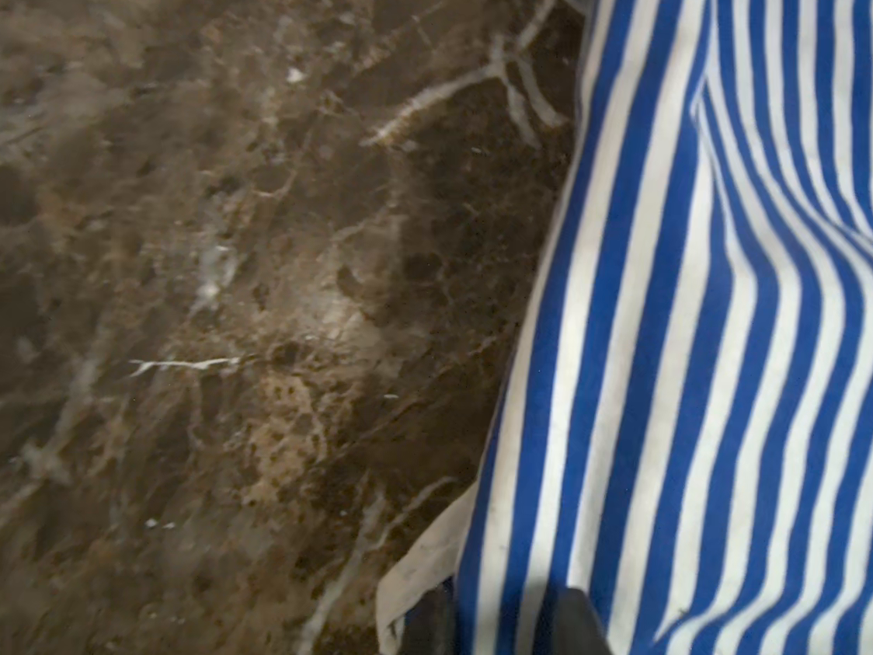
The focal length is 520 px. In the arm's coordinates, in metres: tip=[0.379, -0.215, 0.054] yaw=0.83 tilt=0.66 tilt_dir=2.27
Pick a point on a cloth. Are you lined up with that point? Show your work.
Cloth: pixel (822, 442)
Going straight down, the gripper lands at: (502, 614)
Gap right in the picture ≈ 0.074 m
Gap up in the picture ≈ 0.027 m
Picture right, in the arm's axes = (cos(yaw), sin(yaw)) = (cos(0.83), sin(0.83)) = (0.675, 0.738)
Picture up, in the arm's axes = (-sin(yaw), cos(yaw)) = (-0.738, 0.675)
Move = gap right × picture right + gap up × picture up = 0.074 × (0.675, 0.738) + 0.027 × (-0.738, 0.675) = (0.030, 0.073) m
Goal = tip + move = (0.379, -0.215) + (0.030, 0.073) = (0.409, -0.142) m
Distance to move = √(0.030² + 0.073²) = 0.079 m
Lined up (within 0.02 m)? 0.079 ≥ 0.02, so no
